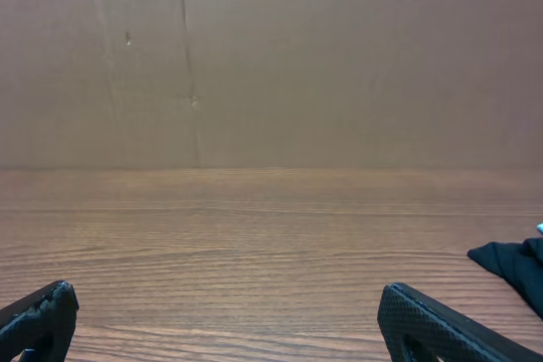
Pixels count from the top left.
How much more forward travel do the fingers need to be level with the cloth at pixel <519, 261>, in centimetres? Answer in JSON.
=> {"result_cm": 20.2}
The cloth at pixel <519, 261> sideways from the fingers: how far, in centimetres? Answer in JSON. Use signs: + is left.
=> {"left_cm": -30.3}
